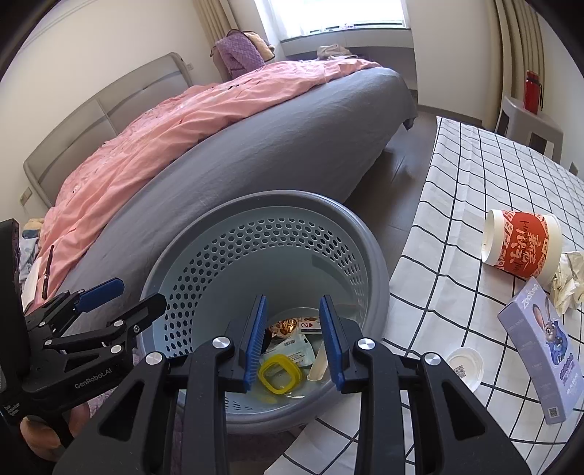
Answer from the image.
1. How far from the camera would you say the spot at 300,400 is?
Approx. 120 millimetres.
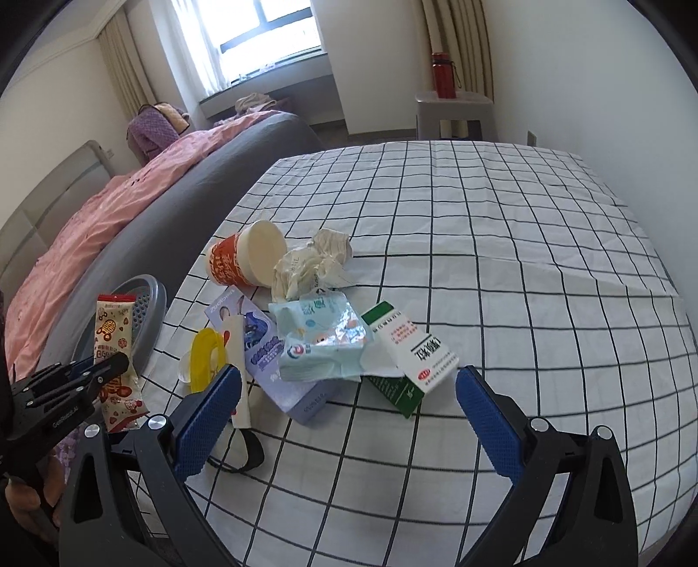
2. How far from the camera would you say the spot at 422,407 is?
Approx. 174 millimetres.
